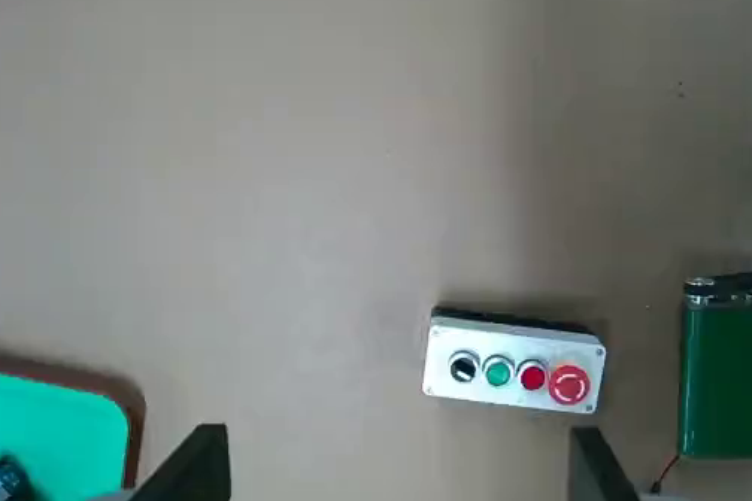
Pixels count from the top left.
Compute the real length of the control box. Use centimetres. Digits only.
17.0
Can you estimate how wide the control box actually is in centimetres? Digits only.
8.1
